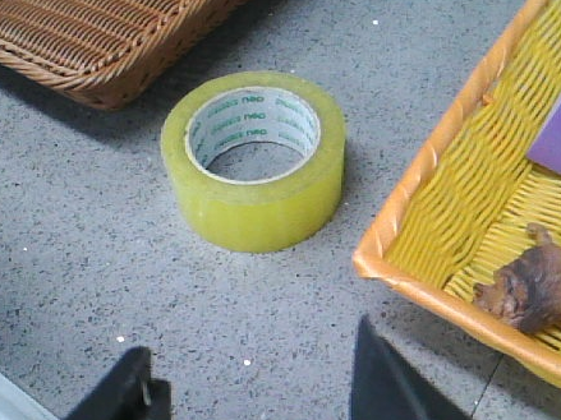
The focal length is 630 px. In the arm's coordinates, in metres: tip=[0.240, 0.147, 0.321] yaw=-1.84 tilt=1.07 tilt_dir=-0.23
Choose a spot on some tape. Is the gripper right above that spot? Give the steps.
Tape: at (266, 215)
Spot straight below the gripper: below the image
Offset right in the image ≈ -0.005 m
Offset up in the image ≈ 0.178 m
Image right, in the arm's axes = (cos(yaw), sin(yaw)) = (cos(-1.84), sin(-1.84)) = (-0.266, -0.964)
Image up, in the arm's axes = (-sin(yaw), cos(yaw)) = (0.964, -0.266)
Move = offset right × image right + offset up × image up = -0.005 × (-0.266, -0.964) + 0.178 × (0.964, -0.266) = (0.173, -0.043) m
New position = tip + move = (0.240, 0.147) + (0.173, -0.043) = (0.413, 0.104) m
Length of the move = √(0.173² + (-0.043)²) = 0.178 m
Lined up (within 0.02 m)? 0.178 ≥ 0.02, so no
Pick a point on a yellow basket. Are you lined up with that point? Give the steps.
Yellow basket: at (454, 218)
Spot straight below the gripper: below the image
Offset right in the image ≈ 0.096 m
Offset up in the image ≈ 0.169 m
Image right, in the arm's axes = (cos(yaw), sin(yaw)) = (cos(-1.84), sin(-1.84)) = (-0.266, -0.964)
Image up, in the arm's axes = (-sin(yaw), cos(yaw)) = (0.964, -0.266)
Move = offset right × image right + offset up × image up = 0.096 × (-0.266, -0.964) + 0.169 × (0.964, -0.266) = (0.137, -0.137) m
New position = tip + move = (0.240, 0.147) + (0.137, -0.137) = (0.377, 0.010) m
Length of the move = √(0.137² + (-0.137)²) = 0.194 m
Lined up (within 0.02 m)? 0.194 ≥ 0.02, so no
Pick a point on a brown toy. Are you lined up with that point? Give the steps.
Brown toy: at (550, 285)
Spot straight below the gripper: below the image
Offset right in the image ≈ 0.131 m
Offset up in the image ≈ 0.121 m
Image right, in the arm's axes = (cos(yaw), sin(yaw)) = (cos(-1.84), sin(-1.84)) = (-0.266, -0.964)
Image up, in the arm's axes = (-sin(yaw), cos(yaw)) = (0.964, -0.266)
Move = offset right × image right + offset up × image up = 0.131 × (-0.266, -0.964) + 0.121 × (0.964, -0.266) = (0.082, -0.158) m
New position = tip + move = (0.240, 0.147) + (0.082, -0.158) = (0.322, -0.011) m
Length of the move = √(0.082² + (-0.158)²) = 0.178 m
Lined up (within 0.02 m)? 0.178 ≥ 0.02, so no
